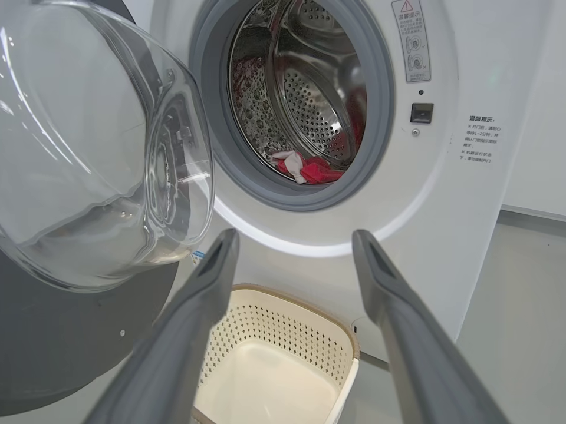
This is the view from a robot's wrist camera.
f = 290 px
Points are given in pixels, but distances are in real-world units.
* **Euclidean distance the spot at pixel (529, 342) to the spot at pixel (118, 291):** 72cm
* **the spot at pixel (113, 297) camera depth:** 29cm
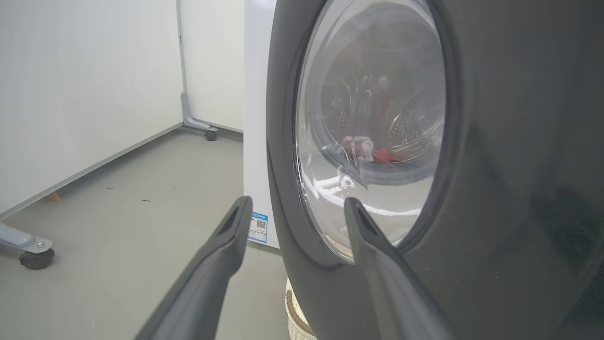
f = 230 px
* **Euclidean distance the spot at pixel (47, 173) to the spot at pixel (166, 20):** 72cm
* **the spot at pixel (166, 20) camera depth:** 89cm
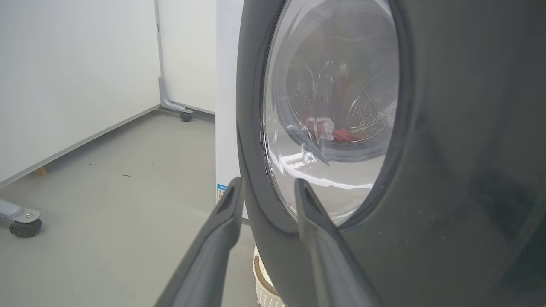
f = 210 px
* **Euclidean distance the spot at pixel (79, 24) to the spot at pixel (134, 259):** 76cm
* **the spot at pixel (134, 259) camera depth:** 50cm
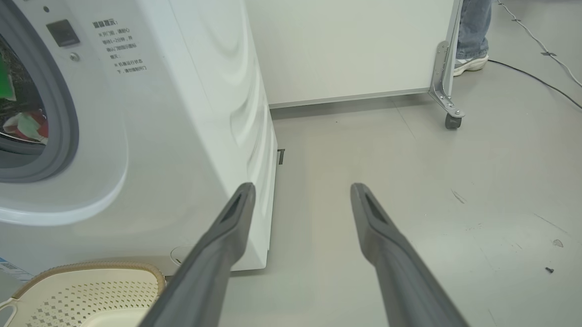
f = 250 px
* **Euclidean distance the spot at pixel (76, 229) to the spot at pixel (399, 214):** 62cm
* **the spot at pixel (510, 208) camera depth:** 53cm
